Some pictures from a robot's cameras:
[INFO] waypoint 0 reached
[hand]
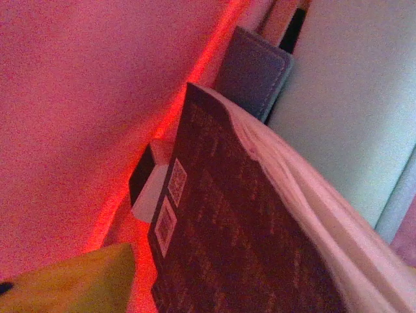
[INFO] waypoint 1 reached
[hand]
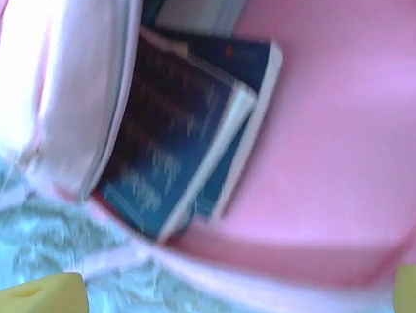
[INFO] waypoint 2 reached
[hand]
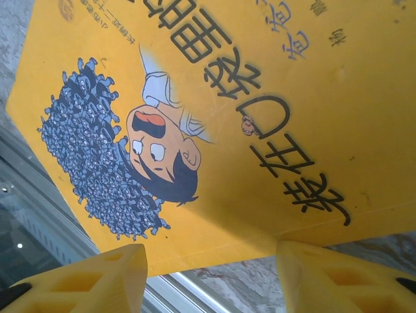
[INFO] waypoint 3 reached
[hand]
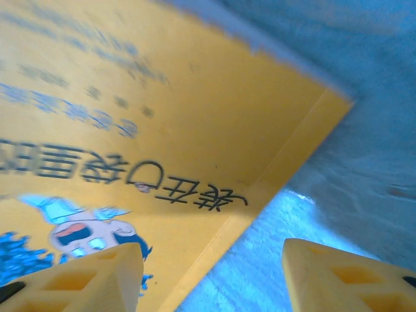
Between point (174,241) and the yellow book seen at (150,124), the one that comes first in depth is the yellow book seen at (150,124).
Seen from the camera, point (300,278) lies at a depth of 78 millimetres.
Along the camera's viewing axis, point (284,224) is 114 millimetres out.
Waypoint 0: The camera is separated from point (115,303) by 74 millimetres.
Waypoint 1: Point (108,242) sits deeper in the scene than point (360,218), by 140 millimetres.
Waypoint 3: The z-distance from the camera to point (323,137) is 94 millimetres.
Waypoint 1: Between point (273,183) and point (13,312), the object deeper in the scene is point (273,183).
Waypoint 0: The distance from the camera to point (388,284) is 60 millimetres.
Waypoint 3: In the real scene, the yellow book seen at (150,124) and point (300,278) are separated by 70 millimetres, point to point.
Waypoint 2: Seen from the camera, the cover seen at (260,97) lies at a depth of 80 millimetres.
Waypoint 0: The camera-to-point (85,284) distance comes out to 64 millimetres.
